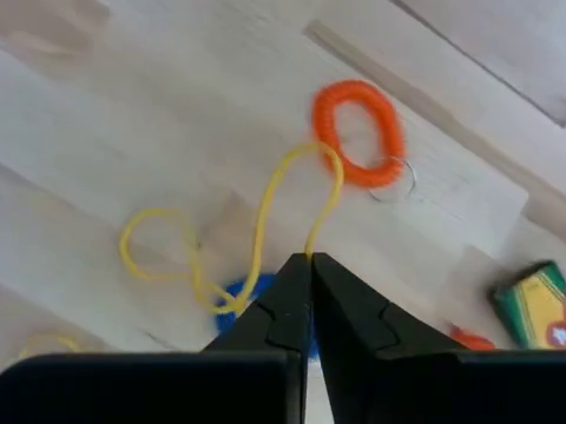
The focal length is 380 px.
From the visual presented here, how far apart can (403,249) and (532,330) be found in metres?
0.08

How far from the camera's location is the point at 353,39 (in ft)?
0.66

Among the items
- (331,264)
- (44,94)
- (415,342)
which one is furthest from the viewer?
(44,94)

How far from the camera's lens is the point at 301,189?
194mm

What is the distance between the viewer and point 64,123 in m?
0.18

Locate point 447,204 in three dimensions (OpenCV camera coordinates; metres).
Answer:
(0.089, -0.004, 0.207)

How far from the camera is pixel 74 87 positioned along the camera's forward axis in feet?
0.58

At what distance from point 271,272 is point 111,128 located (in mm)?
103

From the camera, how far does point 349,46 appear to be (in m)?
0.20

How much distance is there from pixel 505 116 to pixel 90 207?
22.4cm

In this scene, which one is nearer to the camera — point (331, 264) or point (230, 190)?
point (331, 264)

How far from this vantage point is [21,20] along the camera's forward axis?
0.17m

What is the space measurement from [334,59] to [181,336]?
0.519 feet

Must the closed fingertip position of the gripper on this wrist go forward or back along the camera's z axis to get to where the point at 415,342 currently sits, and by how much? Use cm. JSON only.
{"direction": "back", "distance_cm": 4.8}

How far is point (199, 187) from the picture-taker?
186 millimetres

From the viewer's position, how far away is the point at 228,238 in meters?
0.19

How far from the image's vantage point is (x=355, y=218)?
19.8 cm

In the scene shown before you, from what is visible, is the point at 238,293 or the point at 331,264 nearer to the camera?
the point at 331,264

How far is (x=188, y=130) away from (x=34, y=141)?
0.226ft

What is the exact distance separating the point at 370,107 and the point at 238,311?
0.12 m

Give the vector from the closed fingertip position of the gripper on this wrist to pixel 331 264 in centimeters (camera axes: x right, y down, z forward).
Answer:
(0.2, -0.5, -1.1)

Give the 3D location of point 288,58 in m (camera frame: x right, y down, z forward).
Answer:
(0.003, -0.078, 0.194)

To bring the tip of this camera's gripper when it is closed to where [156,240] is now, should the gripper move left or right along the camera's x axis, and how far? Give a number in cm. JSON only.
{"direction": "left", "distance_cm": 7.1}

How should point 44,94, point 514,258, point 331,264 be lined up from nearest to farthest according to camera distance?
point 331,264 → point 44,94 → point 514,258

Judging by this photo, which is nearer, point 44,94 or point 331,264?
point 331,264

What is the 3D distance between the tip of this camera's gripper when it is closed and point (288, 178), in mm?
91

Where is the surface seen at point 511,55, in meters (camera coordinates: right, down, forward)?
(0.129, -0.088, 0.215)
